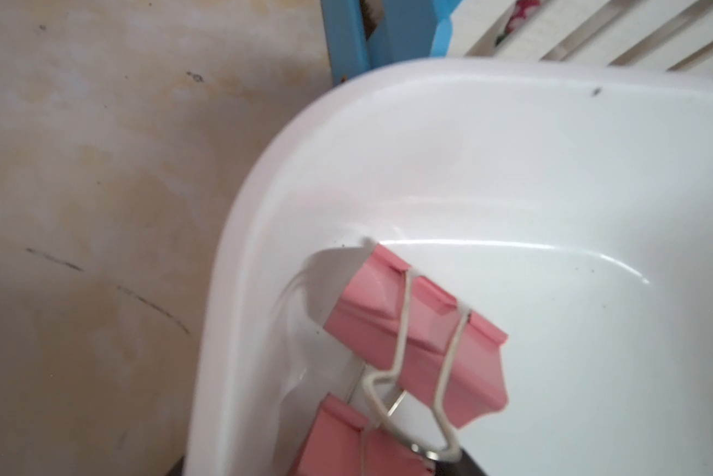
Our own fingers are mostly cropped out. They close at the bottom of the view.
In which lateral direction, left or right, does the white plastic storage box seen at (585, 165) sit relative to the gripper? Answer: right
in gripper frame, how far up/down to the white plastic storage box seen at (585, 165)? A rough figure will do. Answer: up by 0.06 m
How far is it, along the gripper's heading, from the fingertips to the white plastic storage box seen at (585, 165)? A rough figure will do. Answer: roughly 0.05 m
